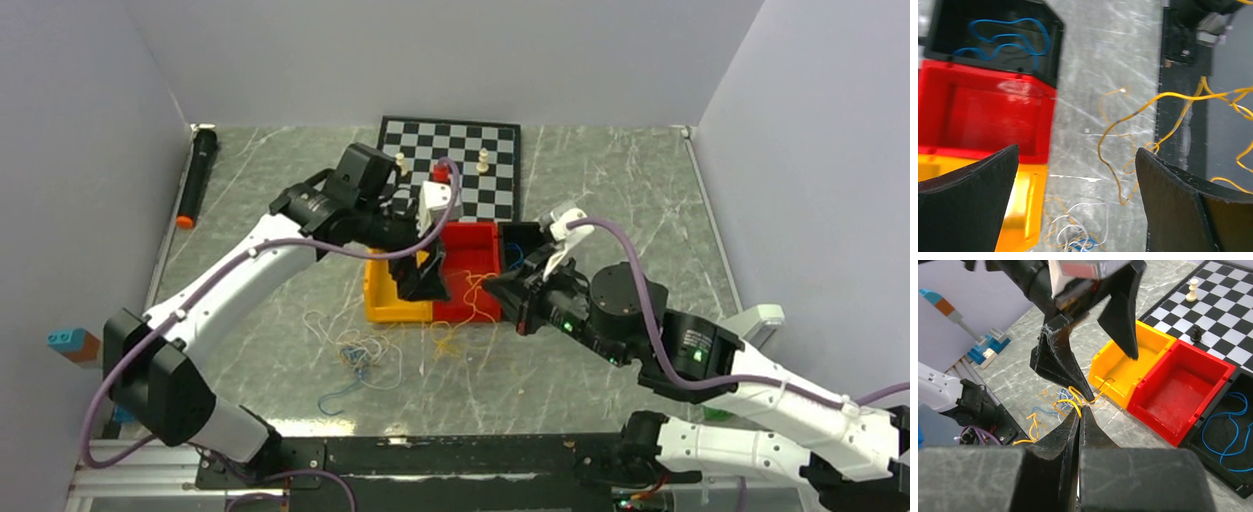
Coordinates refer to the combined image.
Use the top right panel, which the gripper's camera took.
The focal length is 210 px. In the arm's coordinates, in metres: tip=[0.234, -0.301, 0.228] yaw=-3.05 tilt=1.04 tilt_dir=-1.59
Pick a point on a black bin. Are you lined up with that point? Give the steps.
Black bin: pixel (1055, 58)
Where the gripper would land, going straight down: (1058, 155)
Gap right in the picture ~ -0.014 m
Gap up in the picture ~ 0.157 m
Picture right, in the arm's axes = (cos(yaw), sin(yaw)) = (cos(-3.05), sin(-3.05)) = (-0.996, -0.091)
Picture up, in the arm's axes = (-sin(yaw), cos(yaw)) = (0.091, -0.996)
Move = gap right * picture right + gap up * picture up = -0.014 * (-0.996, -0.091) + 0.157 * (0.091, -0.996) = (0.028, -0.155) m
Target = tip + move = (0.234, -0.301) + (0.028, -0.155) = (0.262, -0.456) m
Length of the move = sqrt(0.028**2 + (-0.155)**2) = 0.158 m
Lined up (within 0.02 m)? 0.158 >= 0.02, so no
